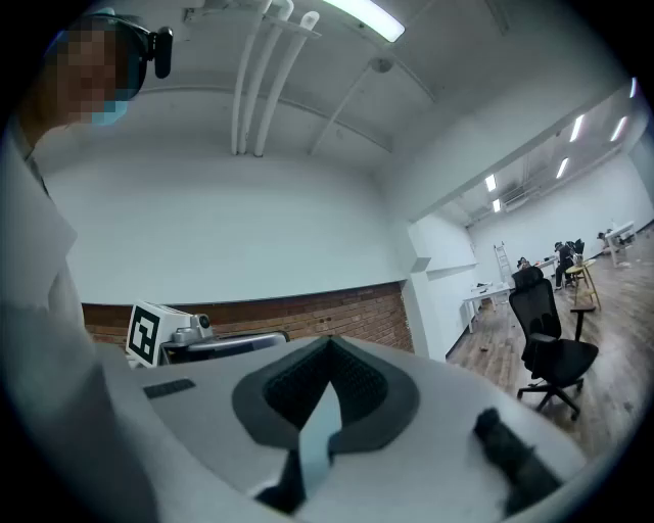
From this vantage point, how far off is the red brick wall at pixel (x=308, y=311)?
I'd say 1.21 meters.
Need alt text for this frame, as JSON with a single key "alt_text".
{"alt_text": "Fisheye view across a light tabletop in a white-walled workspace, with a person at the left edge and furniture in the background"}
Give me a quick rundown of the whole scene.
It's a fisheye view of an indoor workspace with white walls, exposed ceiling pipes and a wood-look floor. A light-coloured table fills the foreground with a dark angular object on it, and a person whose face is pixelated stands at the left. Further back on the right there are a chair, tables, a stool and a ladder.
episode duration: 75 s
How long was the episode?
The episode lasted 75 s.
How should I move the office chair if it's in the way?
Roll it slowly on its casters, holding the backrest, and check the floor is clear first.
